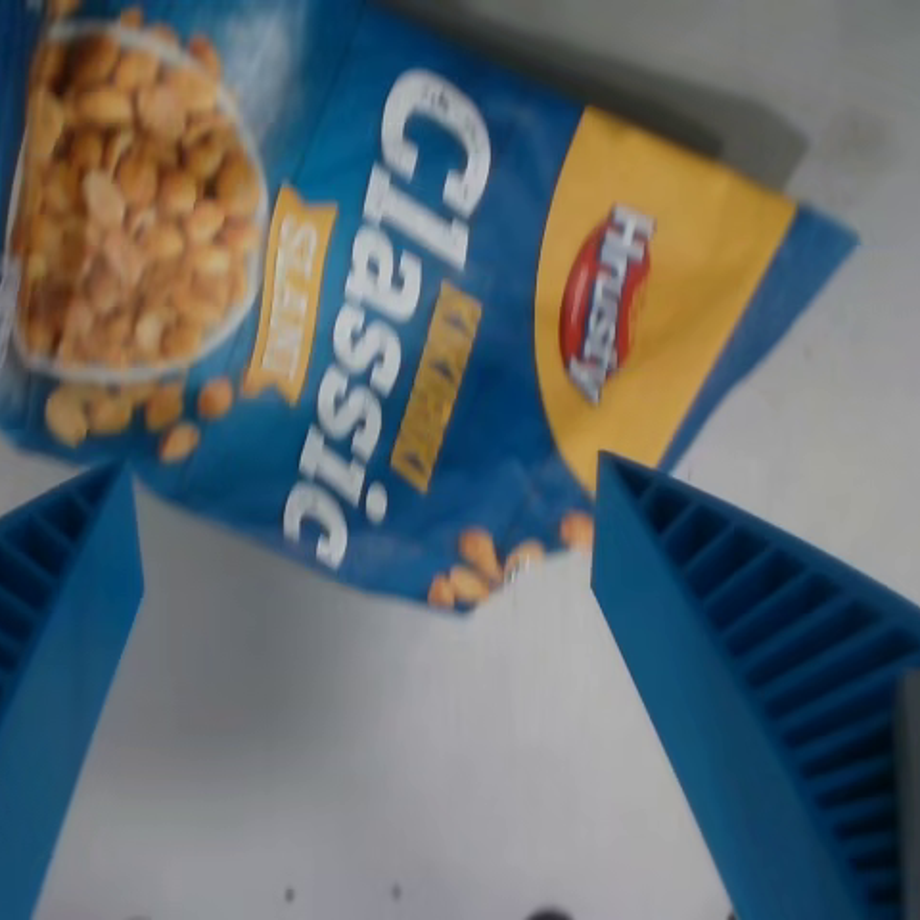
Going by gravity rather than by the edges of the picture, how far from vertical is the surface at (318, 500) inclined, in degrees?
71°
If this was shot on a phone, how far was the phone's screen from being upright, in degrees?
67°
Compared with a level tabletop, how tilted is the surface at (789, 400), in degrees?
0°
